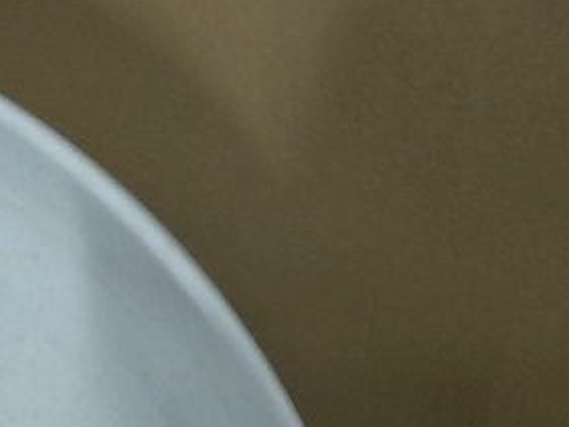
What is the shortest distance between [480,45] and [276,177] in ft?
0.126

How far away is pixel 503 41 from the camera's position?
0.142m

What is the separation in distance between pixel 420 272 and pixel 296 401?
31 millimetres

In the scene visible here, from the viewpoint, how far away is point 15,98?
159mm

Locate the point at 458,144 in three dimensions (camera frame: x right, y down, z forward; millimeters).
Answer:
(27, -11, 146)

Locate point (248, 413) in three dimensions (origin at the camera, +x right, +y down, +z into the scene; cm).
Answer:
(-0.6, 3.0, 14.2)

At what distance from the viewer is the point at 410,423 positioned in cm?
15.7

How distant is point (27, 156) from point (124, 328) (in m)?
0.032

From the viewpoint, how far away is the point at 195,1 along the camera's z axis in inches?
5.91

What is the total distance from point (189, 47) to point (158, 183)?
2.3cm

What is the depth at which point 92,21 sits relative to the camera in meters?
0.154

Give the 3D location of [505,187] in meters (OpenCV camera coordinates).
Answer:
(0.034, -0.004, 0.146)

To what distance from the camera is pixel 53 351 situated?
6.23 inches

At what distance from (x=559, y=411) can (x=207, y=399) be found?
56 millimetres

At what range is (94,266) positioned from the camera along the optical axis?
15.1 centimetres

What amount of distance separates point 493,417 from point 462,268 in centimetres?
2.5

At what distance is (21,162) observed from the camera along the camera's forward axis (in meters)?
0.146

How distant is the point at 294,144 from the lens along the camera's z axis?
5.96 inches
